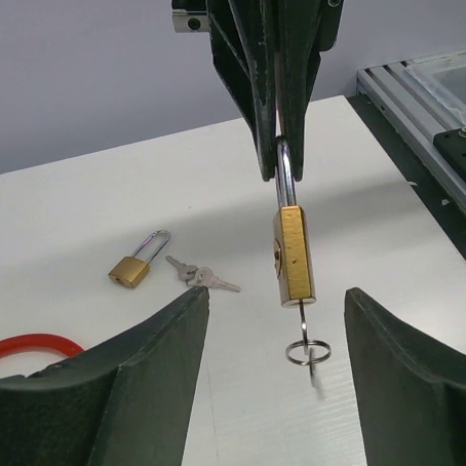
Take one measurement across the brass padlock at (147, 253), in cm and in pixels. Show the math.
Real size: about 7.4 cm
Edge pixels: (118, 283), (169, 233)
Size in the image = sqrt((169 - 118)^2 + (283 - 233)^2) = 71 px
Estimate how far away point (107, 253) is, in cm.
41.5
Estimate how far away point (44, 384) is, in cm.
6.1
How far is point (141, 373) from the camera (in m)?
0.080
